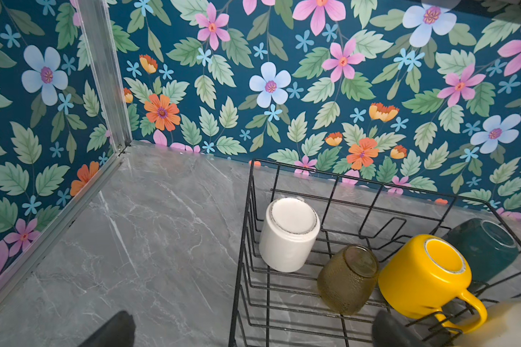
Q1. How far are the pincers' tips from the dish rack at pixel x=295, y=345 in inches?
A1. 11.4in

Q2. Am I, at my fingertips, closer than 20in to the matte cream mug at pixel x=293, y=222? (Y/N)
A2. Y

Q3. I wonder which is closer to the gripper fingertips, the glossy yellow mug at pixel x=425, y=276 or the dark green mug at pixel x=483, y=242.
A3. the glossy yellow mug

